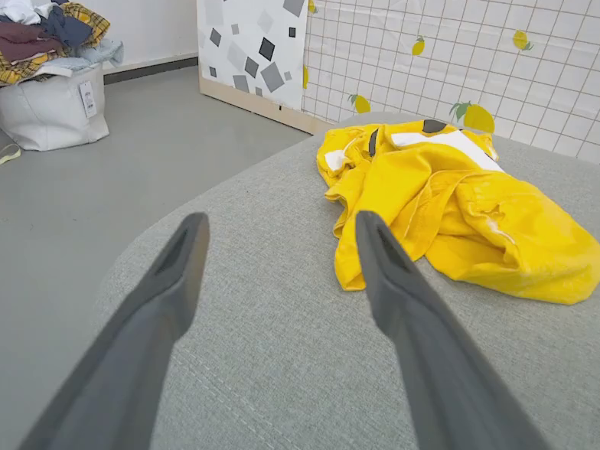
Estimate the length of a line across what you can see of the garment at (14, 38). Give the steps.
Actual size ≈ 10.0 cm
Opposite edges: (13, 60), (16, 23)
Apparent size = √((16 - 13)² + (60 - 23)²) = 37 px
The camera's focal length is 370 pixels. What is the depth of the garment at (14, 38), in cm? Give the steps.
Depth = focal length · actual size / apparent size = 370 · 10.0 / 37 = 100.0 cm
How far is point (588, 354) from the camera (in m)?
0.220
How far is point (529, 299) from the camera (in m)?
0.256
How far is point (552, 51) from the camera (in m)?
0.817
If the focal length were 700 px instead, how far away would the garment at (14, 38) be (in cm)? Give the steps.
Depth = focal length · actual size / apparent size = 700 · 10.0 / 37 = 189.2 cm
